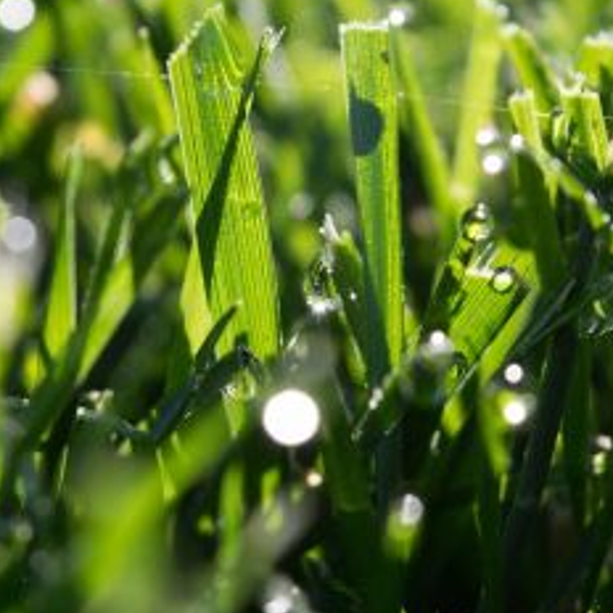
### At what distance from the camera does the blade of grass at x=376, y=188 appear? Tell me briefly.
0.160 m from the camera.

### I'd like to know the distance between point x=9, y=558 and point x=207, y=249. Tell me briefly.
Close to 0.028 m.

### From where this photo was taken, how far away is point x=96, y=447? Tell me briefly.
0.152 m or so.

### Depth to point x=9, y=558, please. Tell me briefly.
Roughly 0.140 m from the viewpoint.

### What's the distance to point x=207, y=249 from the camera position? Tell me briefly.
Estimated at 0.159 m.

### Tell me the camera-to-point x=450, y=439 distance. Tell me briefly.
Approximately 0.158 m.

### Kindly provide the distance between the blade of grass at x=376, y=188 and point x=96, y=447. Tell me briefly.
0.024 m or so.

